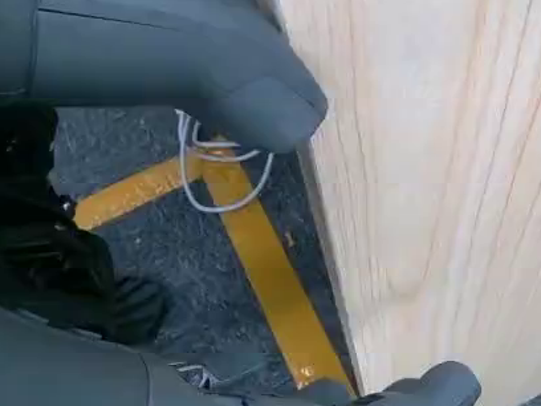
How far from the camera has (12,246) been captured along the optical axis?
0.340 meters

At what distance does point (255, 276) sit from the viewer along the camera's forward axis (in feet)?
2.711

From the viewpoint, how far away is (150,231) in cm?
89.7

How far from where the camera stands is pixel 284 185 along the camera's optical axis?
0.902 metres

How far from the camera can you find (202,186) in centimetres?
92.2

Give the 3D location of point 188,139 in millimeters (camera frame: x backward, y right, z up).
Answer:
(-967, -131, 103)

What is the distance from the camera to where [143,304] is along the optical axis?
0.804 m

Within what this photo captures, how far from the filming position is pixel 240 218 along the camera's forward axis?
0.883 metres

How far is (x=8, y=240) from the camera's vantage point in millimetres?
341

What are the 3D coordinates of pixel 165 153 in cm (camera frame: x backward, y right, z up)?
(-96.8, -16.9, 8.1)

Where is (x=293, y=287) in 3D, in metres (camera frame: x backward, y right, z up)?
(-0.807, 0.035, -0.119)

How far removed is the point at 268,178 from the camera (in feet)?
2.986
